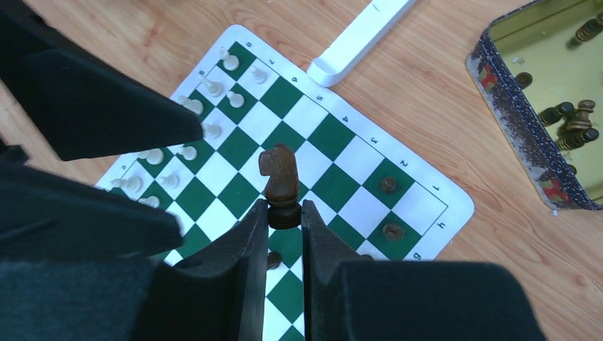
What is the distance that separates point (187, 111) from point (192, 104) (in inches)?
8.59

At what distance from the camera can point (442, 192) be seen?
0.289 meters

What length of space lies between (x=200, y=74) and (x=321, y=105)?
154 millimetres

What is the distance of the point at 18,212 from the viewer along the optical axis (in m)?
0.082

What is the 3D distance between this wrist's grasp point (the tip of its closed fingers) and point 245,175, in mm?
191

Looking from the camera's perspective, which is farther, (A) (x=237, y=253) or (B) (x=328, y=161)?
(B) (x=328, y=161)

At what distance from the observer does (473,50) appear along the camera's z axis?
0.914 feet

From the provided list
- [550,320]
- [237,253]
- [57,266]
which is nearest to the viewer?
[57,266]

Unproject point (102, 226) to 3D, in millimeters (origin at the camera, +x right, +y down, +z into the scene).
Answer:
(-59, 17, 91)

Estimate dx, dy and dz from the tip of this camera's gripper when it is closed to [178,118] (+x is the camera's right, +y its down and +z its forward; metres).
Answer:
(-0.054, -0.045, 0.004)

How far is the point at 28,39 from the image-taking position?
12.4cm

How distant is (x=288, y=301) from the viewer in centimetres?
30.3

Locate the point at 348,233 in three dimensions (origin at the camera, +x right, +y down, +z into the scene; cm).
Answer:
(4.9, 6.4, 30.2)

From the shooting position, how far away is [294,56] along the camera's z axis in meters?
0.345

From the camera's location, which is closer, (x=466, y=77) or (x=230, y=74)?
(x=466, y=77)

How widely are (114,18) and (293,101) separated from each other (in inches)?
11.20

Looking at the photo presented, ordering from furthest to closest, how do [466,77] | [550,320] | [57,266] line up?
[466,77], [550,320], [57,266]

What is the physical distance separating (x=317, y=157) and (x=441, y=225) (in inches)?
5.34

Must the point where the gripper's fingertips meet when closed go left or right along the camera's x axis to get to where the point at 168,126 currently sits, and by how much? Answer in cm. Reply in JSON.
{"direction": "left", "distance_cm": 6.0}

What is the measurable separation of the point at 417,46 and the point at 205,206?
0.931 feet

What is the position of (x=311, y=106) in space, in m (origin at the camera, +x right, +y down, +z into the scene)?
(0.014, -0.068, 0.330)

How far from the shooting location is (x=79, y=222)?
88mm

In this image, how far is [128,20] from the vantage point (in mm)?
402

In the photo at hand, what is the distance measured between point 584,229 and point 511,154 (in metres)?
0.085

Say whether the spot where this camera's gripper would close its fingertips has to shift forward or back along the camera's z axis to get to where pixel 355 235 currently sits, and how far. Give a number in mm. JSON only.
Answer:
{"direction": "forward", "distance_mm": 151}

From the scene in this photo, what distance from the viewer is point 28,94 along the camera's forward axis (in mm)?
137

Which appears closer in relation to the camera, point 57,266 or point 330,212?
point 57,266
